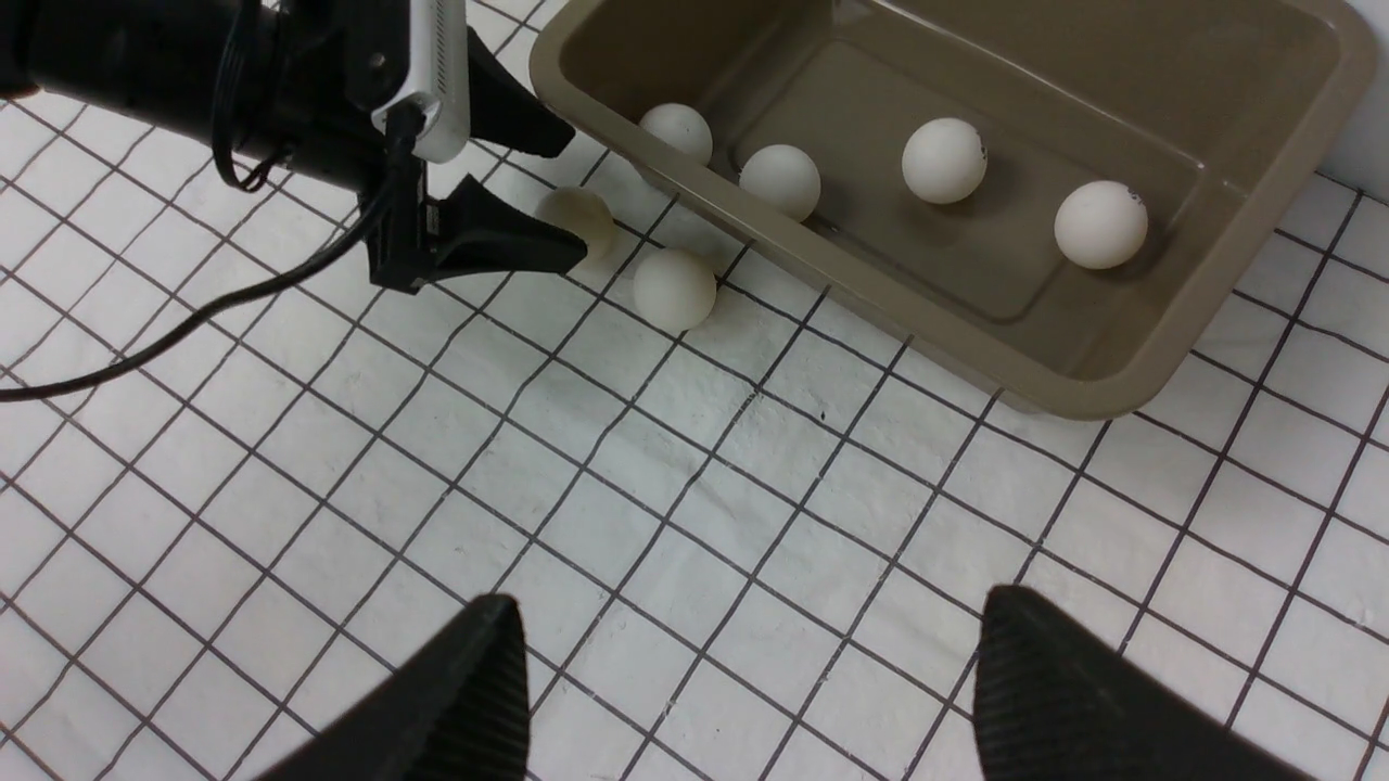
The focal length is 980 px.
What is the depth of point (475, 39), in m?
0.440
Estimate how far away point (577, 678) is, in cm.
42.3
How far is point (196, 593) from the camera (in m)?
0.452
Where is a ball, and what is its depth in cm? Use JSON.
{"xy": [942, 155], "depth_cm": 46.6}
